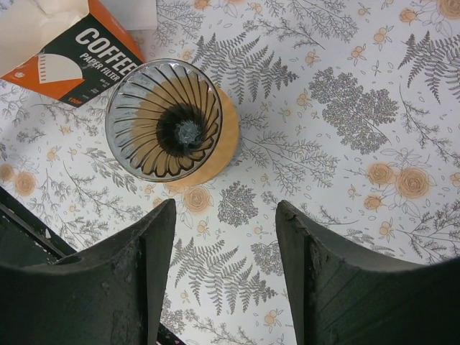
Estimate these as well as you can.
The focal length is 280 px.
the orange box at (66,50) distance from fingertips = 0.309 meters
